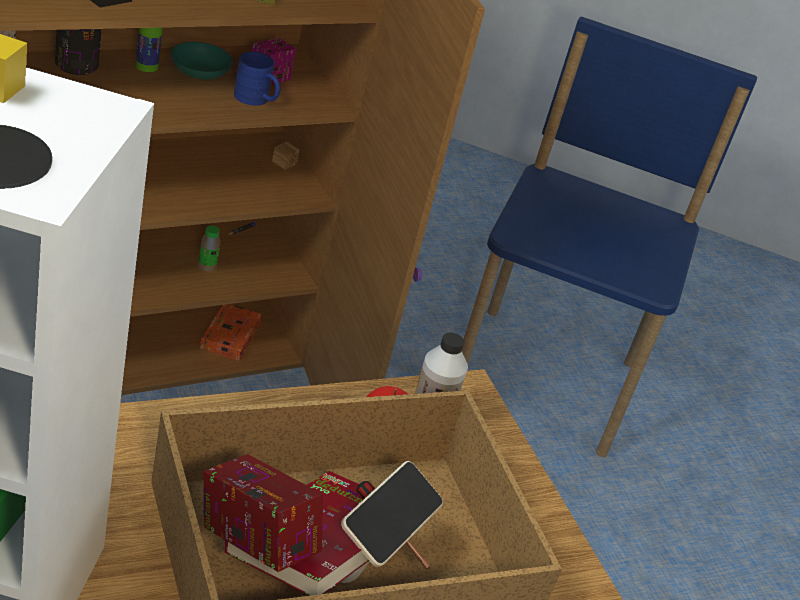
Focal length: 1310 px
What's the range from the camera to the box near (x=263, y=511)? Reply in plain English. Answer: 140 cm from the camera.
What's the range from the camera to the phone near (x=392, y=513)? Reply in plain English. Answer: 152 cm from the camera.
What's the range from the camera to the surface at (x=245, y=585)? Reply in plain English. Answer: 151 cm from the camera.
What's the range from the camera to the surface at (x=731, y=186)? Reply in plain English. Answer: 393 cm from the camera.
